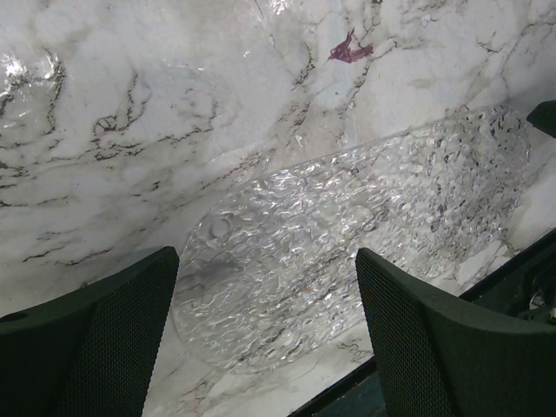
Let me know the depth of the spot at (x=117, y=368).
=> 9.8cm
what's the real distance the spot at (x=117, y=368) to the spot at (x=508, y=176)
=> 30.2cm
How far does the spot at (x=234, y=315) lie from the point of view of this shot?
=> 17.9cm
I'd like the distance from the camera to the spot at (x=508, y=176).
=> 27.5cm
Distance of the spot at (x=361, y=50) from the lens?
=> 17.2cm
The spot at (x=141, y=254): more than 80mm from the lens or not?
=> yes
